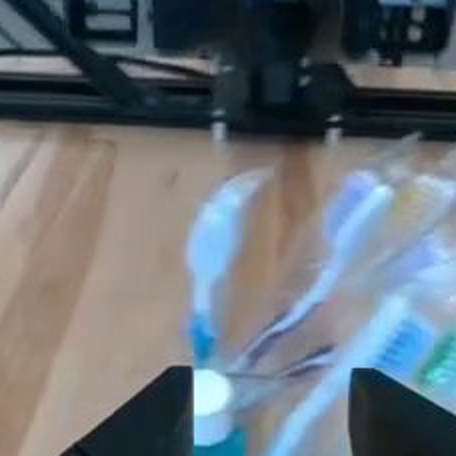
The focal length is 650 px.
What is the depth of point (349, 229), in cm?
22.0
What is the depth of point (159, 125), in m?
0.616
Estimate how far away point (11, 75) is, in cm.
66.0
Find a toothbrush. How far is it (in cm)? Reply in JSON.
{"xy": [391, 347], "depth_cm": 16.6}
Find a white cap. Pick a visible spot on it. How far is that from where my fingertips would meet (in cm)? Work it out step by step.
Where the fingertips would meet: pixel (274, 392), depth ≈ 10.9 cm
White cap: pixel (213, 387), depth ≈ 24.8 cm
Ahead = object depth - fingertip depth = 24.8 - 10.9 = 13.9 cm
Right of the fingertips ≈ -1.0 cm
Down from the fingertips ≈ 2.2 cm
Total distance = √(ahead² + right² + down²) = √(13.9² + (-1.0)² + 2.2²) = 14.1 cm
